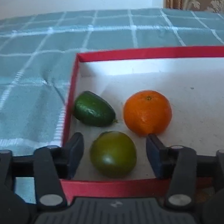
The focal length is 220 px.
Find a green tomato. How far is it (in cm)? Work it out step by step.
Location: (113, 154)
Opposite edges: (89, 156), (136, 153)
Size in pixels = sqrt((136 - 89)**2 + (156 - 153)**2) = 47 px
Physical size ~ 3.5 cm
Depth = focal length * physical size / size in pixels = 220 * 3.5 / 47 = 16.4 cm
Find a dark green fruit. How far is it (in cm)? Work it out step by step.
Location: (93, 109)
Opposite edges: (74, 101), (114, 121)
Size in pixels = sqrt((114 - 74)**2 + (121 - 101)**2) = 45 px
Physical size ~ 4.1 cm
Depth = focal length * physical size / size in pixels = 220 * 4.1 / 45 = 20.0 cm
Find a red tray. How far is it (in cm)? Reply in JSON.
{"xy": [209, 51], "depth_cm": 29.5}
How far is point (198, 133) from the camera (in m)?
0.20
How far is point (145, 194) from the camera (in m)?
0.13
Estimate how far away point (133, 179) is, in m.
0.16
